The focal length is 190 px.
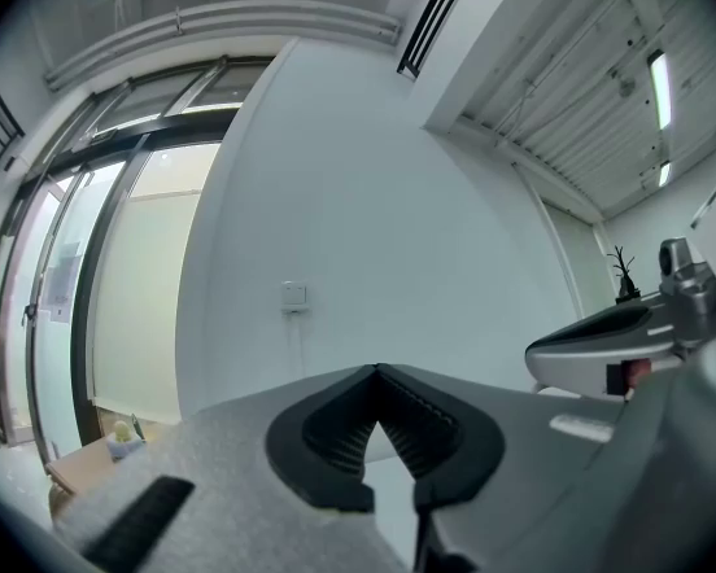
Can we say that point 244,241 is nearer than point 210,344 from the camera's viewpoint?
No

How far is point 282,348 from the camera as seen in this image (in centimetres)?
54.7

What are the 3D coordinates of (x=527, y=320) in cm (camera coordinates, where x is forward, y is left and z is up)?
(80.9, -87.0, -19.5)

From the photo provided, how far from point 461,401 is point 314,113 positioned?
129.8 cm

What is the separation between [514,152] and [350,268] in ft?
6.076

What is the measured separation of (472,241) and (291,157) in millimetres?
926

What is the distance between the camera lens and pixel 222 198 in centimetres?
59.6

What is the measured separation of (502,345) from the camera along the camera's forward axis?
729mm

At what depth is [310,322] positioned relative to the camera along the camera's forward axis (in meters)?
0.588

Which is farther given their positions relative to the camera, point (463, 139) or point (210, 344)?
point (463, 139)

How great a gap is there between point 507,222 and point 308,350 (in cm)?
128.5

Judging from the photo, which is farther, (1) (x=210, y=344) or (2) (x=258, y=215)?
(2) (x=258, y=215)

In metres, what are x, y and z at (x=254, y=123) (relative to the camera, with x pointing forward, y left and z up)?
(0.731, 0.533, 0.805)

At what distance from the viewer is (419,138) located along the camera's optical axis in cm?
98.2

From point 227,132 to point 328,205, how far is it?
2.142 ft

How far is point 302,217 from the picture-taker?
0.665 metres

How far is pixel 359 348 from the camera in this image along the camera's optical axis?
1.968ft

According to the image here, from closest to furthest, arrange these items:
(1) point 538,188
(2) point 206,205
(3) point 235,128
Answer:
1. (2) point 206,205
2. (3) point 235,128
3. (1) point 538,188

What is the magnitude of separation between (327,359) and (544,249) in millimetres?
1560

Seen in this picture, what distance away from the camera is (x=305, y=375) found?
54.2 cm

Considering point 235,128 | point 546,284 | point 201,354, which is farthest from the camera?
point 546,284

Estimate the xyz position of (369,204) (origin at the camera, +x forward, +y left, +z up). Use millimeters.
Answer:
(747, -43, 335)

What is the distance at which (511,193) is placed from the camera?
110.2 centimetres
